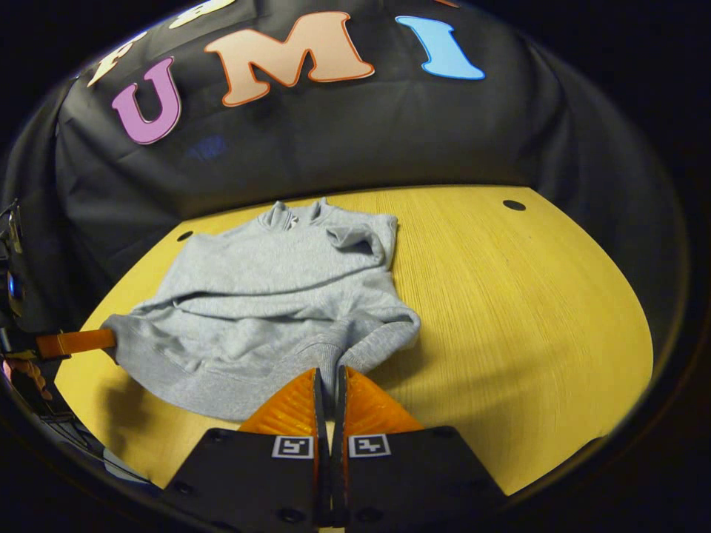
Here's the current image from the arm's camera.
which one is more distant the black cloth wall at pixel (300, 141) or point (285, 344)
the black cloth wall at pixel (300, 141)
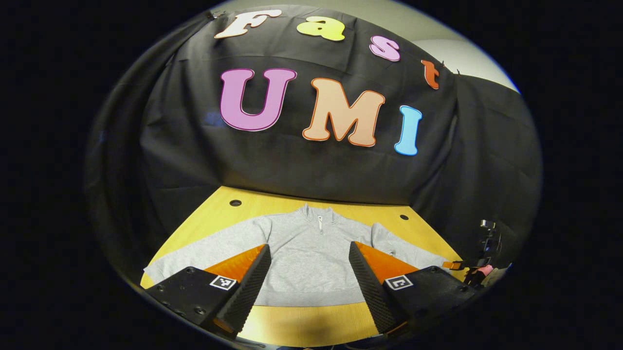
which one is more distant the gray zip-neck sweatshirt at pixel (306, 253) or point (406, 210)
point (406, 210)
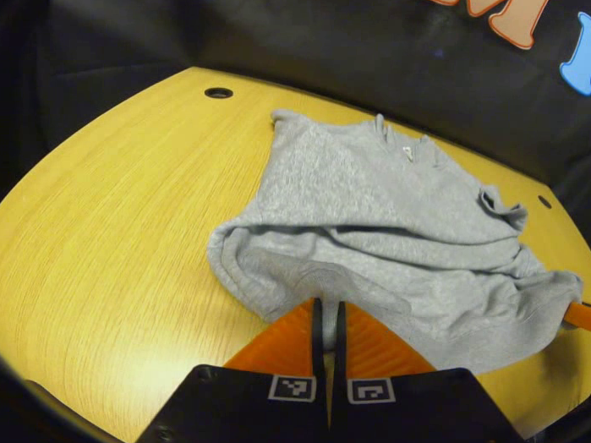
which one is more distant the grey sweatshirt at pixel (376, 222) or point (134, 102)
point (134, 102)
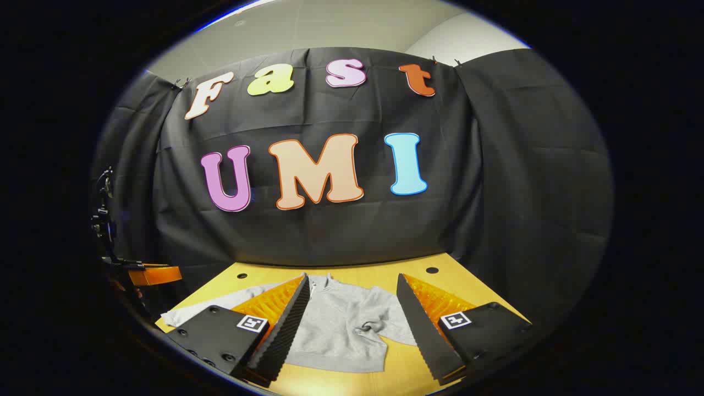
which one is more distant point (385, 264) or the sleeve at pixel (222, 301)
point (385, 264)
